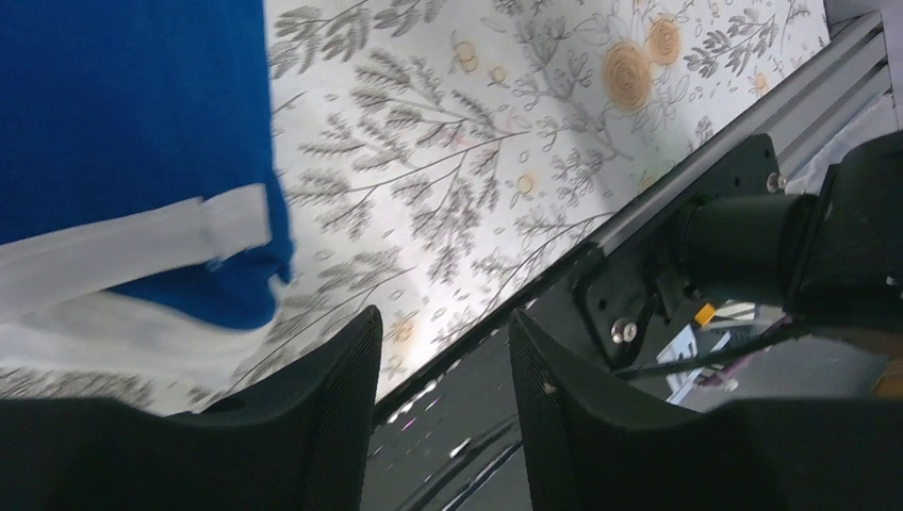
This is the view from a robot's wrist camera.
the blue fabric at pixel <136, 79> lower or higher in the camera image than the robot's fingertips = higher
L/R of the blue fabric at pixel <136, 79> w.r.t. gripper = left
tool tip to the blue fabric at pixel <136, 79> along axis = 2in
